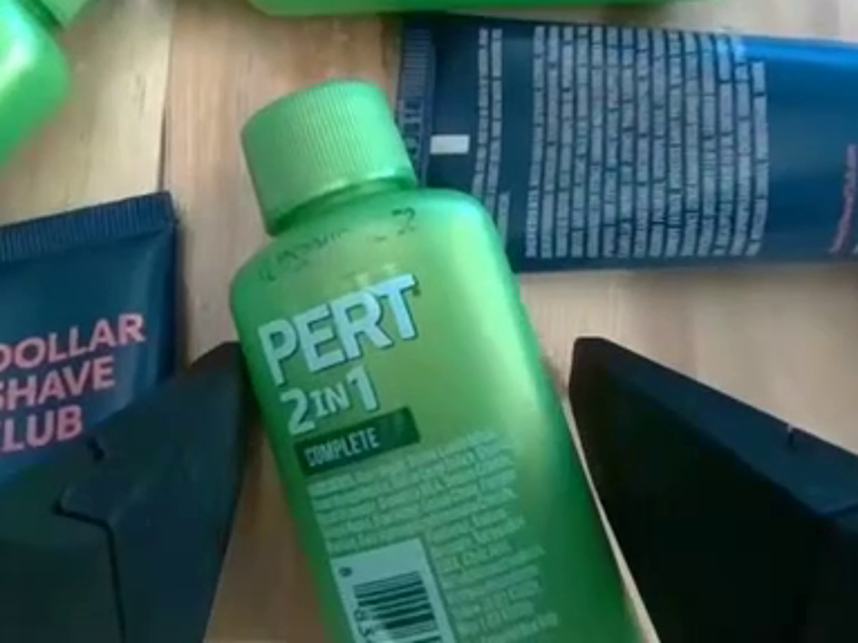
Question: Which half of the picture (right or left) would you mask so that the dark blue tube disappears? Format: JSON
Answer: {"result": "right"}

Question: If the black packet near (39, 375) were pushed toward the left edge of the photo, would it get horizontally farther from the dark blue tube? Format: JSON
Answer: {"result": "yes"}

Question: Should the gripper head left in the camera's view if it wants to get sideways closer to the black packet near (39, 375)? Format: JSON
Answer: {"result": "yes"}

